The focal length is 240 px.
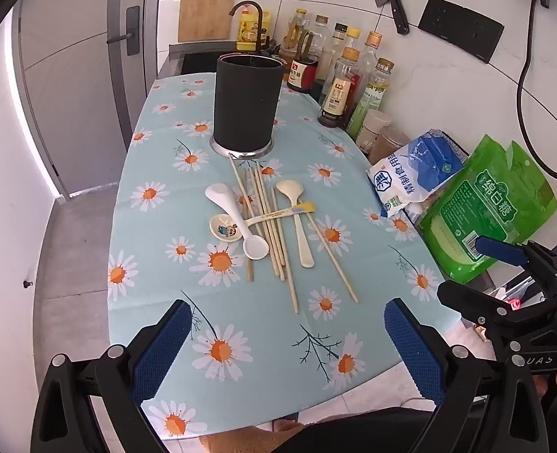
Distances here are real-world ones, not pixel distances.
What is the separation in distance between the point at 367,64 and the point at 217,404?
2.054 ft

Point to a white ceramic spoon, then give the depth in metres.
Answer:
(233, 216), 0.304 metres

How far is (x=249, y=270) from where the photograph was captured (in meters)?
0.276

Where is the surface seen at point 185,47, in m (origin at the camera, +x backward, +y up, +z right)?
(-0.872, 0.885, -0.473)

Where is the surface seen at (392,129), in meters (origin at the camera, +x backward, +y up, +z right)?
(-0.407, 0.194, 0.222)

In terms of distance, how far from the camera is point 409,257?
0.330 m

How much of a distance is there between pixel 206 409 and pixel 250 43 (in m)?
1.311

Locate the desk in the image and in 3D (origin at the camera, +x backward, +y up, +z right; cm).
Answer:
(165, 138), at (-41.2, 17.3, -22.3)

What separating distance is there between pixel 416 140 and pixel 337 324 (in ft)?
1.114

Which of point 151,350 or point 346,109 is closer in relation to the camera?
point 151,350

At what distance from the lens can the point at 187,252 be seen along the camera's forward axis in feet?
0.917

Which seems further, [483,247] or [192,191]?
[192,191]

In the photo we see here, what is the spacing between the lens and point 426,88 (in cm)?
34.0

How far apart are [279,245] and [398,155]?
0.267 m

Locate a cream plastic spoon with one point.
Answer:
(298, 223)

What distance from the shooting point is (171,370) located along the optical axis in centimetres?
19.3

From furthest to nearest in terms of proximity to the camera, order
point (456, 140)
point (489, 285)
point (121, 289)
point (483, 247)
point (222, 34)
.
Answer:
point (222, 34) > point (456, 140) > point (489, 285) > point (121, 289) > point (483, 247)

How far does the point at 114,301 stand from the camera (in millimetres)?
222

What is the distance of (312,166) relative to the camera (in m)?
0.417

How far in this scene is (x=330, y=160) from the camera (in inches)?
17.33
